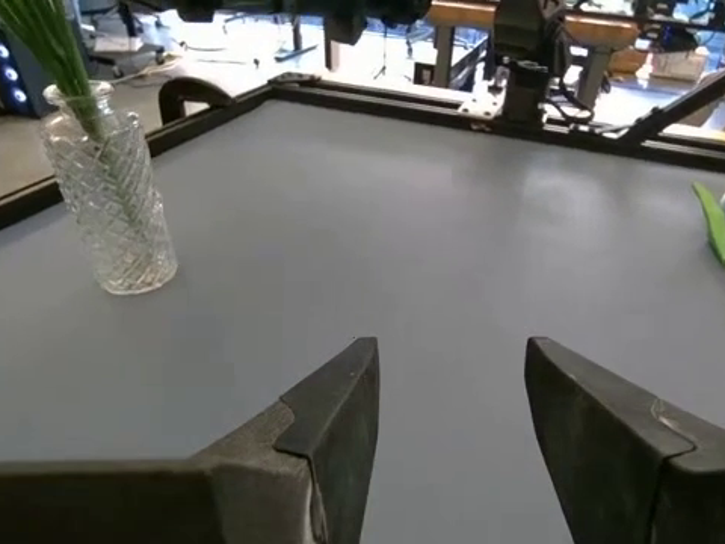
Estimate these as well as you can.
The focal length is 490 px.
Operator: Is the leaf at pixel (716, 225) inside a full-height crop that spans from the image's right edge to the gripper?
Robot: yes
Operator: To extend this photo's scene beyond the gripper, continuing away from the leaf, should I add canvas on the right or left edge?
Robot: left
